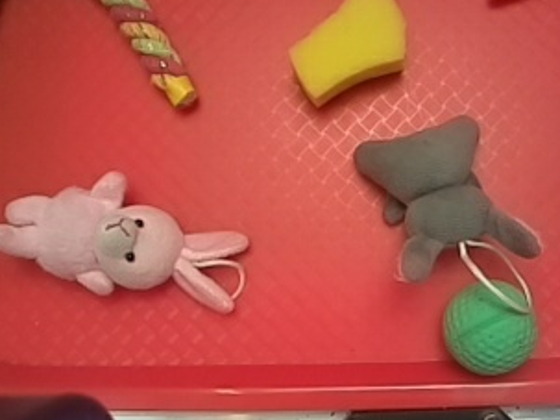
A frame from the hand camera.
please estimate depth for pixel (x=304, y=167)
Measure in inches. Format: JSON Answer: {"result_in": 12.0}
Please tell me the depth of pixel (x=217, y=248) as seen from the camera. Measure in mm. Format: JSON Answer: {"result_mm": 295}
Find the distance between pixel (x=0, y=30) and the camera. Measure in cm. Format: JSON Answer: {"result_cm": 33.6}
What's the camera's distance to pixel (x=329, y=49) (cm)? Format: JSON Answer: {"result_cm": 29.4}
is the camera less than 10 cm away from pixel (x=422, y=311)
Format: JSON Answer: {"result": false}
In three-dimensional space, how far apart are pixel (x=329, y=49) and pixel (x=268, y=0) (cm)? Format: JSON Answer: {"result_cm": 4.9}
